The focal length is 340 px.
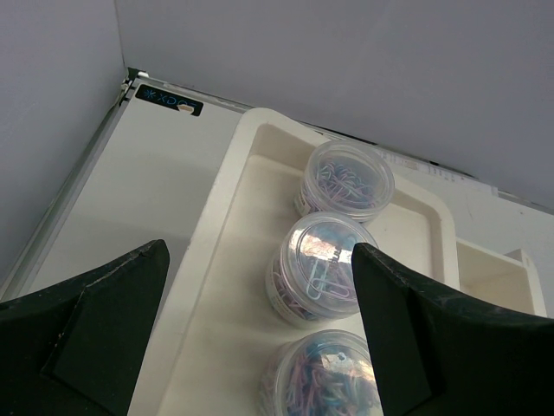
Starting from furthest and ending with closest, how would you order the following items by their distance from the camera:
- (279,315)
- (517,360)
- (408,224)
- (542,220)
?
(542,220) > (408,224) > (279,315) > (517,360)

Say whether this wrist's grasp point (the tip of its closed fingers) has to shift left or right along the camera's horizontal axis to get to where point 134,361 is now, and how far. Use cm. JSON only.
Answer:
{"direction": "left", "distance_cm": 4.2}

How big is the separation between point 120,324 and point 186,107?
21.01 inches

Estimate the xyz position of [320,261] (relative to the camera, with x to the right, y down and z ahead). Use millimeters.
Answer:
(27, 27, 186)

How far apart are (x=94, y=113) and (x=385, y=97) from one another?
1.597 feet

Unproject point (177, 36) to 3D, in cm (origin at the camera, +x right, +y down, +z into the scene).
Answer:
(-14.8, -27.9, 54.0)

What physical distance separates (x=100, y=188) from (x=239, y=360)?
37.8 centimetres

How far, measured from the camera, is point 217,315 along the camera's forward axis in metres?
0.21

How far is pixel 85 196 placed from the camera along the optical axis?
1.538 ft

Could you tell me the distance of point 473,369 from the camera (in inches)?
2.38

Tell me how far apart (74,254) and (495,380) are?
1.553 ft

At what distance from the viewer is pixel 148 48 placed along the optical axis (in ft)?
1.86

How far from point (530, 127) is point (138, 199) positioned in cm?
66.3

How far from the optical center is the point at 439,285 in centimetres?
9.5

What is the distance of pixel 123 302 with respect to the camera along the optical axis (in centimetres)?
10.9

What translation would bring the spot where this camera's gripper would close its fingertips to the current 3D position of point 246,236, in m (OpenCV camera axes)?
(-0.011, 0.000, 0.086)

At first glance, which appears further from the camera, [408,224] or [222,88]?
[222,88]

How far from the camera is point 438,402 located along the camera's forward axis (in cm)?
7.6

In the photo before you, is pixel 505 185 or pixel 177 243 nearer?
pixel 177 243

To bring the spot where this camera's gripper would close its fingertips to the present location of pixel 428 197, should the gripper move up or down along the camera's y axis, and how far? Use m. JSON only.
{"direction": "up", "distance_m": 0.029}

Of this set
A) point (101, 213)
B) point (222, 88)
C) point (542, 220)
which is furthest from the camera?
point (542, 220)

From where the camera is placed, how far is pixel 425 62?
20.42 inches

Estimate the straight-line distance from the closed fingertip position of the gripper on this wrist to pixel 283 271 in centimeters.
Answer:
3.6

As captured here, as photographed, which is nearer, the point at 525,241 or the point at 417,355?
the point at 417,355

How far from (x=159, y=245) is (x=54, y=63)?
0.39 m

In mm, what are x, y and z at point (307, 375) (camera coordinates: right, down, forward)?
(18, 79, 162)

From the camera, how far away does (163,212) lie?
19.16 inches
